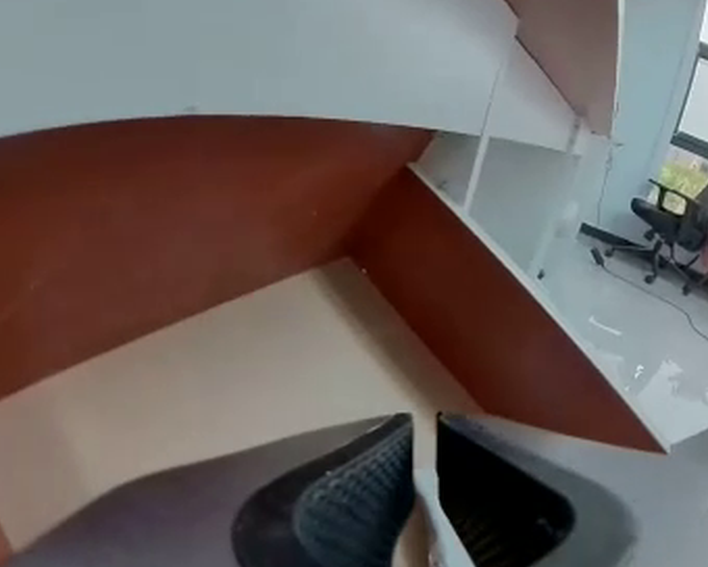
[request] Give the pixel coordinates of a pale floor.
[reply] <184, 363>
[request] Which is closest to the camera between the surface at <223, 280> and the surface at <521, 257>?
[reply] The surface at <223, 280>.
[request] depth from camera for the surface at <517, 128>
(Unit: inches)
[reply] 9.5 in.
